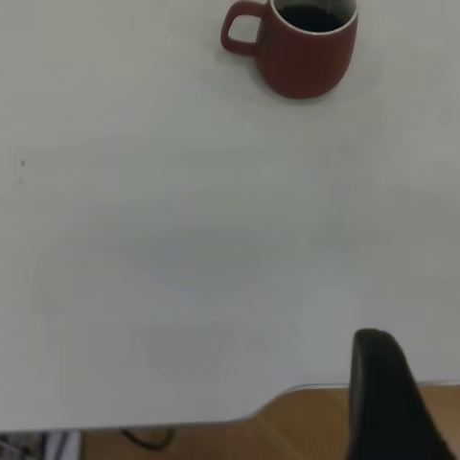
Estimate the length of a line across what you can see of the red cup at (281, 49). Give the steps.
Physical size ≈ 12.6 cm
Edges: (225, 49), (353, 49)
Apparent size = 353 − 225 = 128 px
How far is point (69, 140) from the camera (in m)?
0.538
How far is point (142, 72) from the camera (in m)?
0.573
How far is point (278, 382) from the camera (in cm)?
46.5
